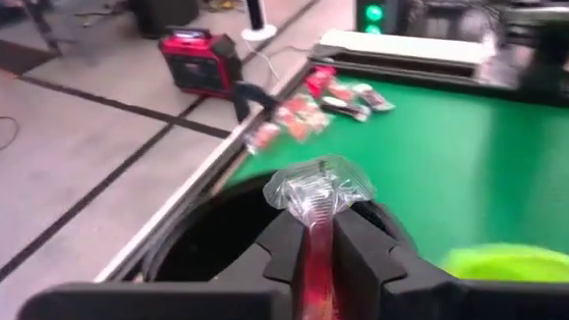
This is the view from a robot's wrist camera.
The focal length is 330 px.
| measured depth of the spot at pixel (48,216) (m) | 1.7 |
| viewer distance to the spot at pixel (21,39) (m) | 3.9 |
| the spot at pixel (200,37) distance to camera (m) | 2.1 |
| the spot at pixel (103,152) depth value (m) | 2.1 |
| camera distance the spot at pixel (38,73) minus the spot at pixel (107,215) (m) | 1.6 |
